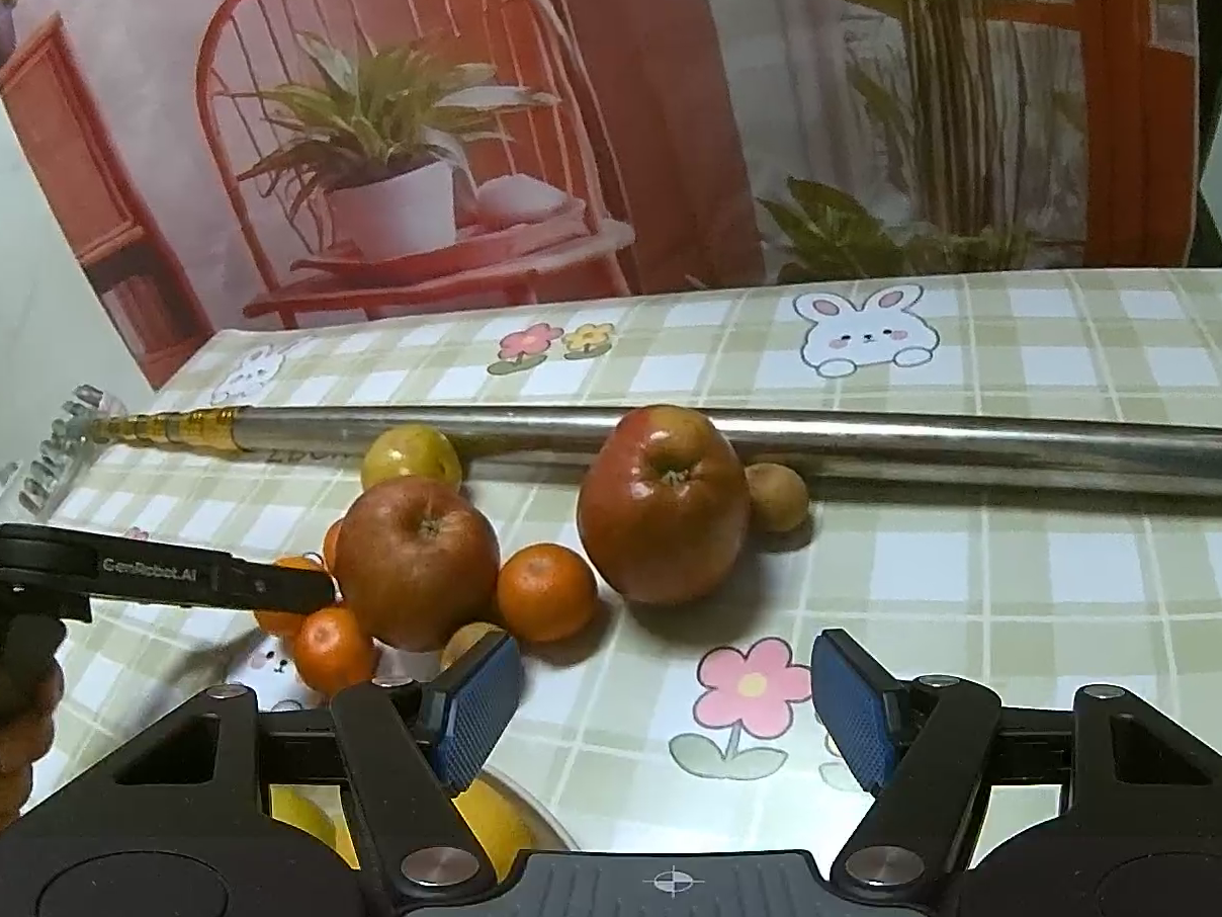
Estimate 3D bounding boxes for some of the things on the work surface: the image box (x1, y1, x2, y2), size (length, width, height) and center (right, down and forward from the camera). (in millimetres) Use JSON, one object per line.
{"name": "red apple", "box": [577, 405, 750, 605], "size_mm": [57, 47, 68], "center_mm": [22, 28, 272]}

